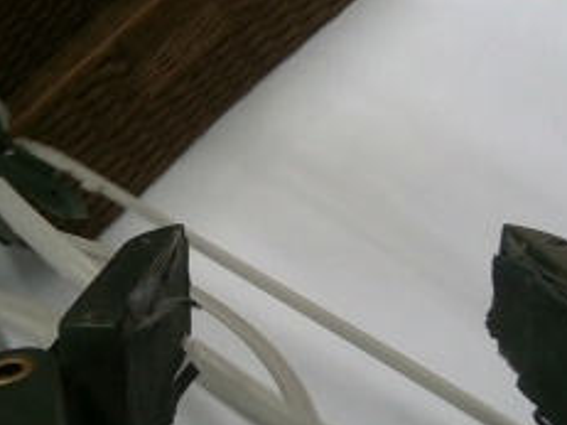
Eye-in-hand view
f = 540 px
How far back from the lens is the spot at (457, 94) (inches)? 15.0 inches
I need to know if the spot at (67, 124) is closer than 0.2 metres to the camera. nope
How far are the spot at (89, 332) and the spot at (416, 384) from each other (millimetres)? 260 millimetres
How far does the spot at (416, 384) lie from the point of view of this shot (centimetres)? 29.5 centimetres
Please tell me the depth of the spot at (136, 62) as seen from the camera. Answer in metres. 0.386 metres
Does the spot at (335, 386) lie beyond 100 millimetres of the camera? yep
